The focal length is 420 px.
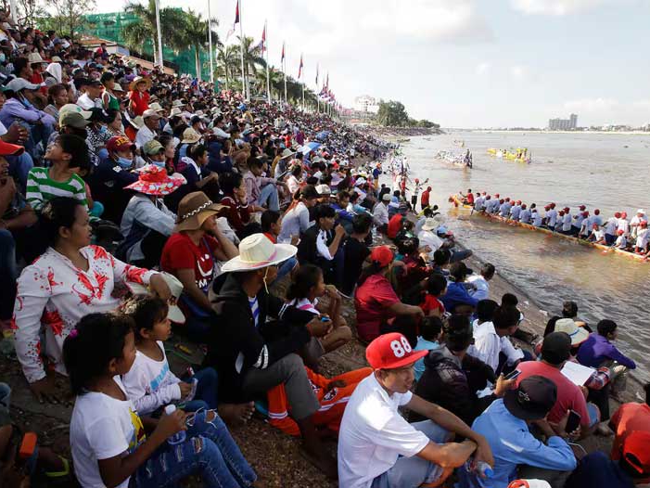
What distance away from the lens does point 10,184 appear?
3.22 metres

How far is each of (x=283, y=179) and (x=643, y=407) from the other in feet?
27.9

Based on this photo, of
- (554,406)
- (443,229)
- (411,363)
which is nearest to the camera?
(411,363)

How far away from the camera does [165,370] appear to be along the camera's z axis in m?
2.96

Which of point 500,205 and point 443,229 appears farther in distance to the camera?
point 500,205

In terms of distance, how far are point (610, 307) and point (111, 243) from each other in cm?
1296

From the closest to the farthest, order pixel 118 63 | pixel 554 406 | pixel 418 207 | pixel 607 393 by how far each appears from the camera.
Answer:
pixel 554 406 < pixel 607 393 < pixel 118 63 < pixel 418 207

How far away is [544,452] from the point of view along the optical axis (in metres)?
3.03

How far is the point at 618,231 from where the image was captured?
56.6 feet

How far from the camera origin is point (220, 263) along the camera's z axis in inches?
176

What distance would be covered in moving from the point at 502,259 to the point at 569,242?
500 cm

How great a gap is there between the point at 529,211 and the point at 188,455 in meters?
21.7

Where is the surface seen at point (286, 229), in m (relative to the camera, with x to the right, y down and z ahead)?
(-0.67, -0.25, 7.15)

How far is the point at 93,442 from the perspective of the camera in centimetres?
212

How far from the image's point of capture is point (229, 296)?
3199 mm

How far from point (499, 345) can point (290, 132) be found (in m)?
22.6

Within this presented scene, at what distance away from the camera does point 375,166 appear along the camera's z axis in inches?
1172

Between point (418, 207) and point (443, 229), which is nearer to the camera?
point (443, 229)

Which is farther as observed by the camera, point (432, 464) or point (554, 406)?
point (554, 406)

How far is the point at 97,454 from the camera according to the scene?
2.12 metres

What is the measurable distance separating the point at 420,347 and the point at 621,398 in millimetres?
4593

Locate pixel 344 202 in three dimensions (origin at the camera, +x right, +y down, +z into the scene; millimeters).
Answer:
(429, -913, 9254)

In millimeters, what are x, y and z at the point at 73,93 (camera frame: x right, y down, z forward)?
(-5567, -3338, 9221)
